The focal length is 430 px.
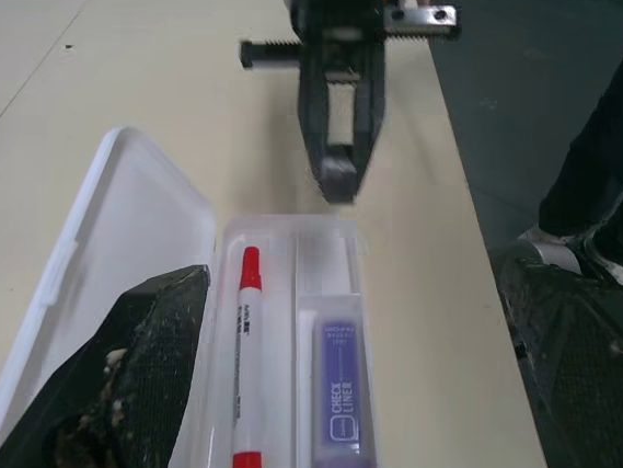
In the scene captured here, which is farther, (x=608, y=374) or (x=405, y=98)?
(x=405, y=98)

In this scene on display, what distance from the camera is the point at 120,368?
0.06 metres

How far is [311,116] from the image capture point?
193 mm

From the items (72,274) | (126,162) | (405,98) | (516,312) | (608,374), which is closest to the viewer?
(608,374)

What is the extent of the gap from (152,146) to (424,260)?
17.6 cm

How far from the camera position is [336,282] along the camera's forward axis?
10.52 inches

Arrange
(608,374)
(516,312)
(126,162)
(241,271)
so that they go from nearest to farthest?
(608,374)
(516,312)
(126,162)
(241,271)

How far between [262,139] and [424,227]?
0.478 feet

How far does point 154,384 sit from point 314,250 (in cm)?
21.2

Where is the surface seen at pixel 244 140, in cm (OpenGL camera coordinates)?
(-5.3, 7.4, -34.4)

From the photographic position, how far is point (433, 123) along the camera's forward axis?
357mm

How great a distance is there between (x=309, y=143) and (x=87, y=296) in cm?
11.3

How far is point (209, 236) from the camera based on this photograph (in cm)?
27.6

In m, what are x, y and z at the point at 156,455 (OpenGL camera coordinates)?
(-0.025, -0.036, -0.070)

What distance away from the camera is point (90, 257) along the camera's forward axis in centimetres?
17.9

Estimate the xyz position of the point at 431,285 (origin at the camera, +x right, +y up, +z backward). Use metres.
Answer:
(0.075, -0.032, -0.265)

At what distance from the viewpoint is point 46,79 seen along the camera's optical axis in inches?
15.97

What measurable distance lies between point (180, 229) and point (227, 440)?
0.377ft

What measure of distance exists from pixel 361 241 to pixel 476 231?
7.9cm

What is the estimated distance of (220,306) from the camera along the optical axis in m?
0.26

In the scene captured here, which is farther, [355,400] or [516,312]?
[355,400]

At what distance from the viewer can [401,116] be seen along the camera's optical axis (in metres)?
0.36

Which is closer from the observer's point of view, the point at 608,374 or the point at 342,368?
the point at 608,374
